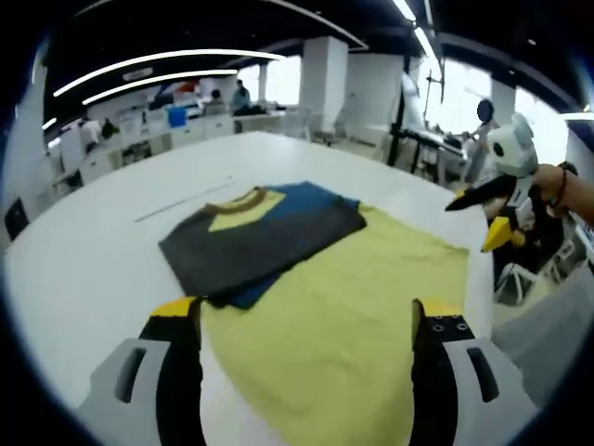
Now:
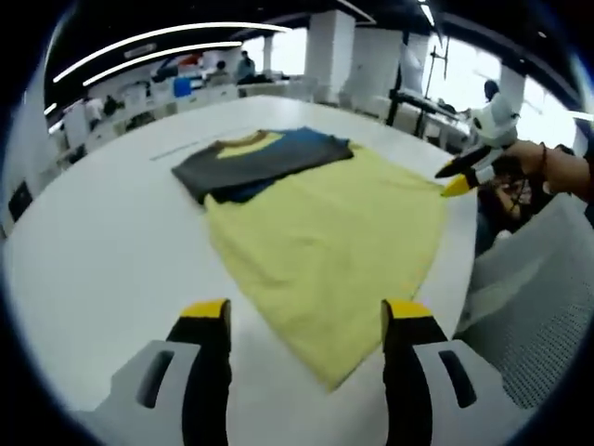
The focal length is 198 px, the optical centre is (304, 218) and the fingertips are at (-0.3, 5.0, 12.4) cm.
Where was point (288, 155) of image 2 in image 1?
[292, 231]
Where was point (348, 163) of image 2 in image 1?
[362, 236]
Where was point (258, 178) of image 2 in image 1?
[260, 273]
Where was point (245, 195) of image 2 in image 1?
[247, 298]
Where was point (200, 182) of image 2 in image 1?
[191, 273]
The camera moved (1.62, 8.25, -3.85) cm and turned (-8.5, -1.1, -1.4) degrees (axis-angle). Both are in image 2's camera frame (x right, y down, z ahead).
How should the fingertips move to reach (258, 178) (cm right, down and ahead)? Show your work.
Match in image 1: (260, 273)
Lens distortion: small
Without the rotation = (260, 273) rotated by (8.5, 1.1, 1.4) degrees = (264, 241)
Shift in y = 241 - 178 = 63 px
Pixels from centre = 241 - 218 = 23 px
Depth = (focal length · move down - pixels from centre · move ahead) / shift = (198 · 8.25 - 23 · (-3.85)) / 63 = (1633.5 - (-88.55)) / 63 = 1722.05 / 63 = 27.3 cm
Right of the camera ≈ -6.6 cm
Down from the camera ≈ -5.6 cm
From the fingertips = (right, down, depth) - fingertips = (-6.6, -5.6, 27.3) - (-0.3, 5.0, 12.4) = (-6.3, -10.6, 14.9) cm
Between the fingers? no
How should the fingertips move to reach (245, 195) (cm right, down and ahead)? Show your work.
Match in image 1: (247, 298)
Lens distortion: too large to triangulate
Depth by eye ≈ 23.6 cm
Right of the camera ≈ -7.3 cm
Down from the camera ≈ -2.8 cm
From the fingertips = (right, down, depth) - fingertips = (-7.3, -2.8, 23.6) - (-0.3, 5.0, 12.4) = (-7.0, -7.8, 11.2) cm
Between the fingers? no
